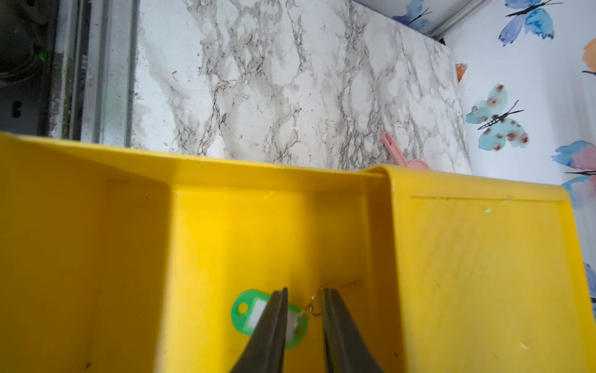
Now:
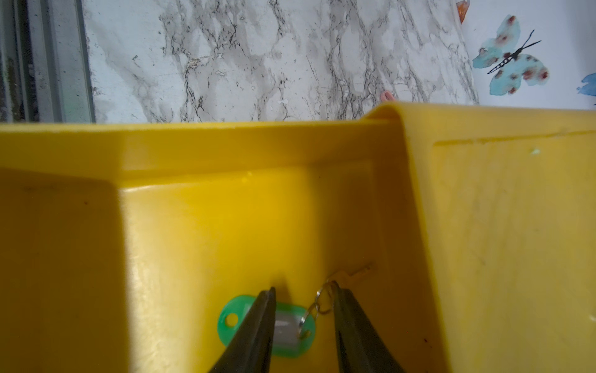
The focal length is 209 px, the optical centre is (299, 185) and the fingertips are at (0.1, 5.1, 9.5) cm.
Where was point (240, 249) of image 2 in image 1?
[257, 252]
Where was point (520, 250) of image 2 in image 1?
[468, 284]
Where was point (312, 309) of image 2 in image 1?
[306, 309]
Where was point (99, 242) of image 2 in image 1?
[152, 230]
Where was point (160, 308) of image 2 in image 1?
[189, 290]
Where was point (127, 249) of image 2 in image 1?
[171, 238]
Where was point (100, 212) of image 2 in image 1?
[156, 207]
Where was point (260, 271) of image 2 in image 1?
[270, 272]
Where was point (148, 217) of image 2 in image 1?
[190, 215]
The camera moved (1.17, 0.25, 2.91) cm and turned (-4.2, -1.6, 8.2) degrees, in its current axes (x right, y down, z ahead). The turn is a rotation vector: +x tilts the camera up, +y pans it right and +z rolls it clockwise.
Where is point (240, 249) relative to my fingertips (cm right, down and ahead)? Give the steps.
Match in image 1: (257, 252)
Lens distortion: small
Corrected for the turn = (257, 252) rotated by (4.2, 1.6, -8.2) degrees = (272, 240)
Parallax in x = 272 − 240 = 32 px
Pixels from centre = 272 − 299 = -27 px
Depth = (focal length × move right − pixels from centre × move ahead) ÷ parallax = (209 × 1.17 − (-27) × 2.91) ÷ 32 = (244.53 − (-78.57)) ÷ 32 = 323.1 ÷ 32 = 10.1 cm
Right of the camera ≈ -2.8 cm
Down from the camera ≈ 2.9 cm
From the fingertips = (right, down, depth) − fingertips = (-2.8, 2.9, 10.1) − (0.1, 5.1, 9.5) = (-2.9, -2.2, 0.6) cm
Would closing now pinch that exact spot? maybe
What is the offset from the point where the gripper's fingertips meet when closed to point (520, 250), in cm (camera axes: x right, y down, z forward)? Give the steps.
Match in image 1: (468, 284)
Lens distortion: small
Corrected for the turn = (468, 284) rotated by (4.2, 1.6, -8.2) degrees = (484, 243)
Parallax in x = 484 − 520 = -36 px
Pixels from centre = 484 − 299 = 185 px
Depth = (focal length × move right − pixels from centre × move ahead) ÷ parallax = (209 × 1.17 − 185 × 2.91) ÷ (-36) = (244.53 − 538.35) ÷ (-36) = -293.82 ÷ (-36) = 8.2 cm
Right of the camera = (x − centre x) × depth ÷ focal length = (520 − 299) × 8.2 ÷ 209 = 8.7 cm
Down from the camera = (y − centre y) × depth ÷ focal length = (250 − 185) × 8.2 ÷ 209 = 2.6 cm
From the fingertips = (right, down, depth) − fingertips = (8.7, 2.6, 8.2) − (0.1, 5.1, 9.5) = (8.6, -2.5, -1.3) cm
Would closing now pinch that exact spot? no
